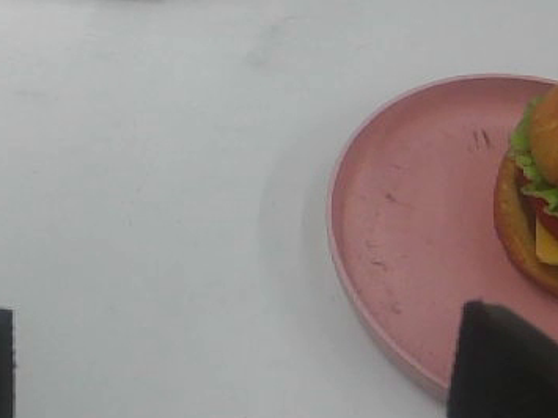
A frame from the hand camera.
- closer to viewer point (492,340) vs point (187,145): point (492,340)
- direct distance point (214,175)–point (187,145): 3 cm
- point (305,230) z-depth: 42 cm
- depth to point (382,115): 44 cm
